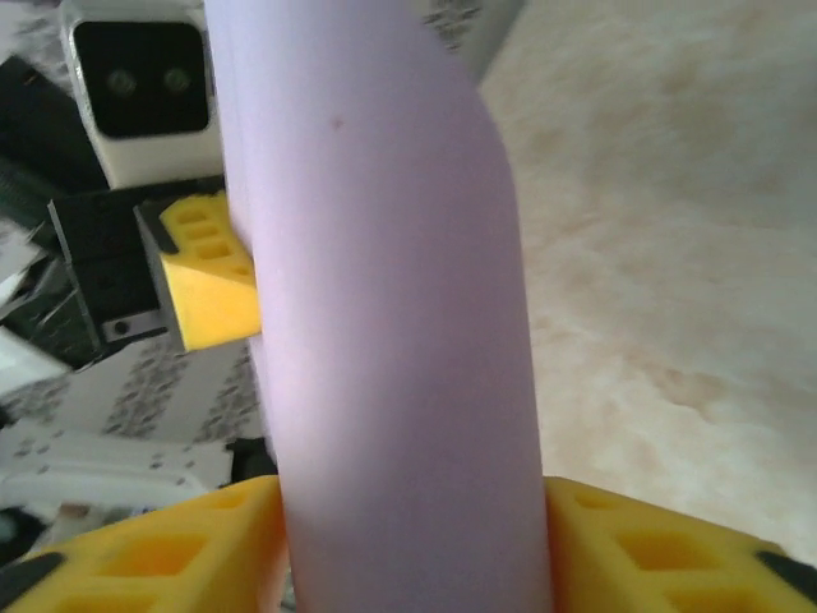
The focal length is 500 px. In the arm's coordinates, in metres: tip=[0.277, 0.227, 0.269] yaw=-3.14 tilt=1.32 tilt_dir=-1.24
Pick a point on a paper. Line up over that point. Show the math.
Paper: pixel (383, 319)
Going straight down, the gripper lands at: (412, 501)
Error right in the image ~ 0.027 m, after correcting for the viewing angle (in raw pixels, the point is left of the landing spot)
Error up in the image ~ 0.012 m
Image right, in the arm's axes = (cos(yaw), sin(yaw)) = (cos(-3.14), sin(-3.14)) = (-1.000, -0.002)
Image up, in the arm's axes = (-sin(yaw), cos(yaw)) = (0.002, -1.000)
Move = error right * image right + error up * image up = 0.027 * (-1.000, -0.002) + 0.012 * (0.002, -1.000) = (-0.027, -0.012) m
New position = tip + move = (0.277, 0.227) + (-0.027, -0.012) = (0.250, 0.215) m
Length of the move = sqrt((-0.027)**2 + (-0.012)**2) = 0.030 m
Lined up before the move (within 0.02 m)? 0.030 >= 0.02, so no
